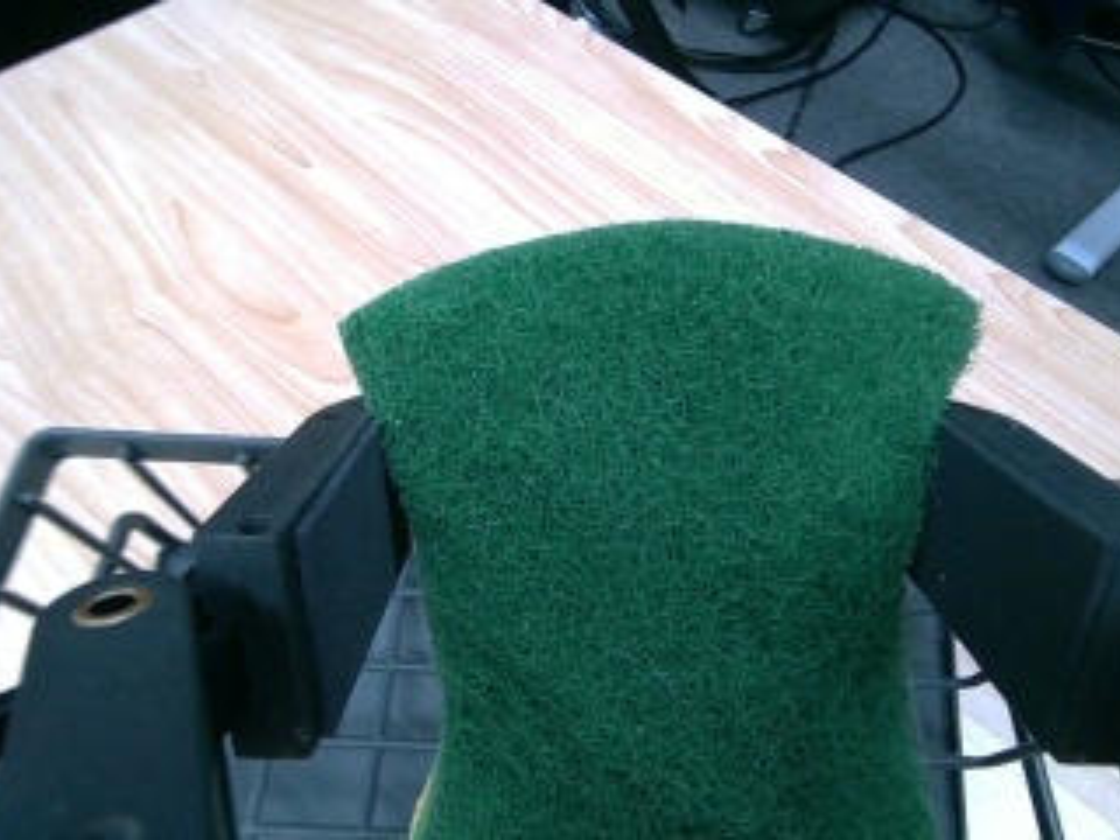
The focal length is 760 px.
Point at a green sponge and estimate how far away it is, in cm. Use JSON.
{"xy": [659, 386], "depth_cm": 8.7}
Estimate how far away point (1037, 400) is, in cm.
30.4
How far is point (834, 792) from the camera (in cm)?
9.0
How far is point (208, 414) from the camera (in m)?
0.291
